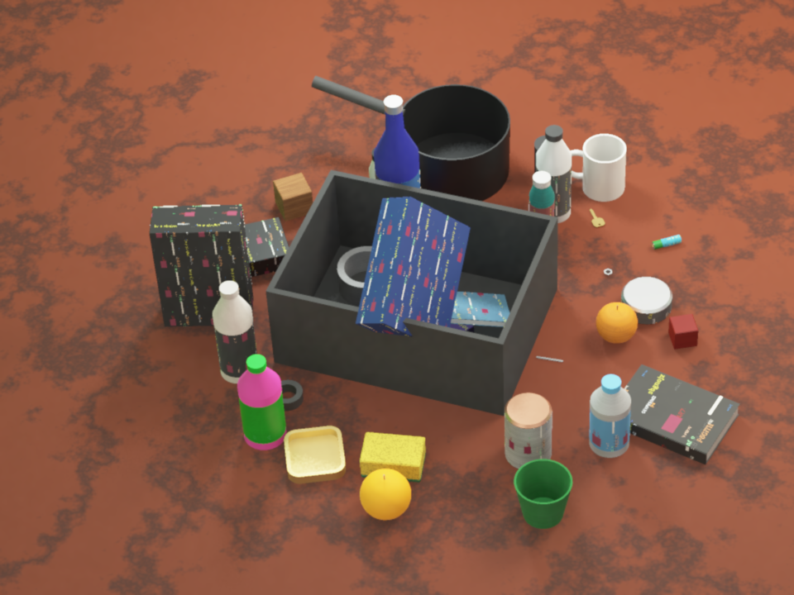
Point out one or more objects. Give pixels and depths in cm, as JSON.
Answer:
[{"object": "bottle", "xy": [261, 405], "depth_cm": 369.7}]

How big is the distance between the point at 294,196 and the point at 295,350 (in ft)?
1.177

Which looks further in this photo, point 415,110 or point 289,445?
point 415,110

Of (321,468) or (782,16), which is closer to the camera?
(321,468)

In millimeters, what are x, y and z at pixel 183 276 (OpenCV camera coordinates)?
(-353, -35, 3886)

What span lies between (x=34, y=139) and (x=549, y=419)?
4.004 feet

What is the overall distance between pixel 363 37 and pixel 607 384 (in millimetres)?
1120

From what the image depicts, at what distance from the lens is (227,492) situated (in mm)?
3716

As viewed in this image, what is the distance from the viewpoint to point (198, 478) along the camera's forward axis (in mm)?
3739

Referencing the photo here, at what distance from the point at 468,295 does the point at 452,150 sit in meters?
0.395

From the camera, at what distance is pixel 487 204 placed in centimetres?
390.3

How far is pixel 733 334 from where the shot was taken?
3907mm

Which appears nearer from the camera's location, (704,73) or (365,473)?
(365,473)

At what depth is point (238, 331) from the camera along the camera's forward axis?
12.435 feet

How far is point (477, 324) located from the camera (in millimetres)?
3859

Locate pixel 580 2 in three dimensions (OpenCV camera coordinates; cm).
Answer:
(35.3, -56.8, 453.1)

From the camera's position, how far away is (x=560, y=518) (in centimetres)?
363.5

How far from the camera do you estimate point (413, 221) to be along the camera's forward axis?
3745mm
